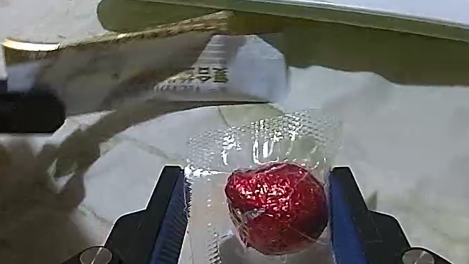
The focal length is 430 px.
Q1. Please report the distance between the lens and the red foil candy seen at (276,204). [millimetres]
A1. I'd estimate 104 millimetres.

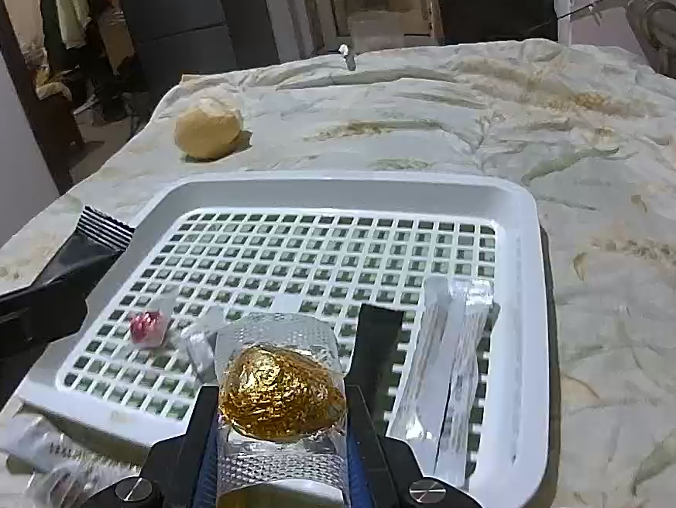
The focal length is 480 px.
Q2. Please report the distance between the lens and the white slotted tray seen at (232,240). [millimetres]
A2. I'd estimate 379 millimetres.

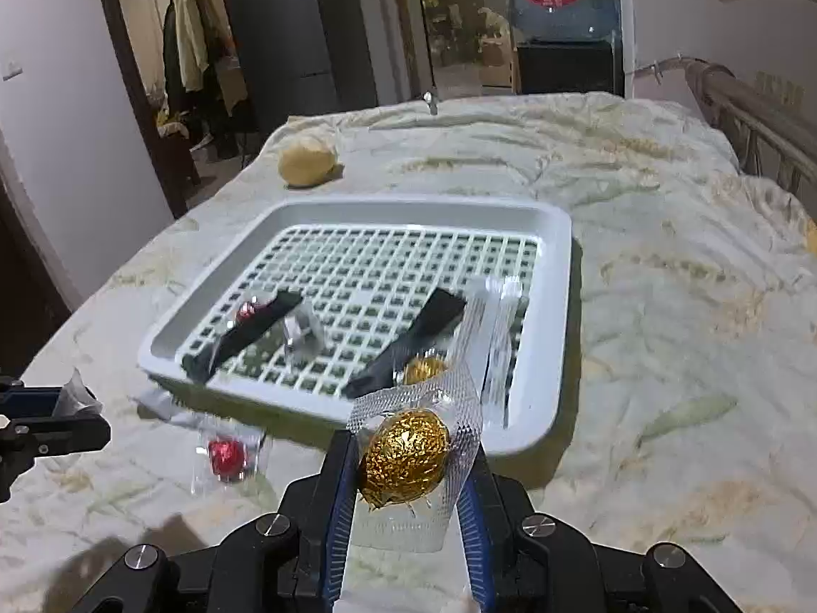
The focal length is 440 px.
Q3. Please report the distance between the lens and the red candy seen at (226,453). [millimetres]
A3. I'd estimate 251 millimetres.

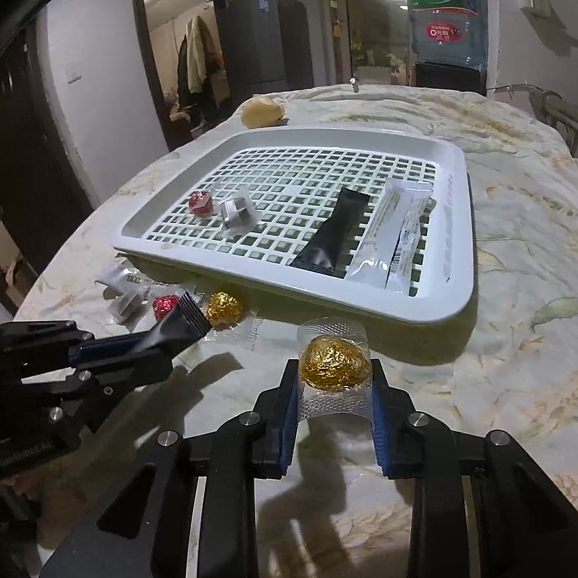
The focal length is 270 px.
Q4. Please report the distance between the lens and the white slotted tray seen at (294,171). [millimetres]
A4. I'd estimate 275 millimetres.

